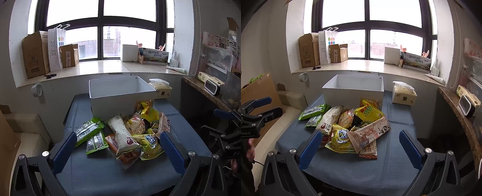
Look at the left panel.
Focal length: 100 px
What's the spatial distance between the tissue pack at <160, 87> and point <97, 46>?
A) 66.7 inches B) 32.7 inches
B
Judging from the image, how far is the empty white box at <118, 97> from the long white packet at <122, 134>?
A) 10.0 inches B) 3.8 inches C) 6.2 inches
C
Not the pixel distance, the real one: how far is point <50, 155> from point <186, 96>?
A) 19.6 inches B) 42.5 inches C) 198.9 inches D) 91.9 inches
B
What's the distance from my viewpoint to the long white packet at <122, 134>?
A) 11.1 inches B) 6.5 inches C) 3.8 inches D) 19.0 inches
A
What's the distance to the tissue pack at <160, 87> from the camera position?
A) 22.7 inches B) 46.1 inches C) 93.7 inches
A
Order the empty white box at <118, 97> and the table at <104, 172> by distance to the camera: which is closest?
A) the empty white box B) the table
B
From this vantage point, how far off is point <50, 155>?
A) 1.1 inches B) 0.3 inches C) 0.6 inches D) 2.3 inches
D
How far off is point <166, 93> from whoever took this picture?
A) 66.7 inches B) 13.9 inches C) 39.5 inches D) 23.5 inches
D
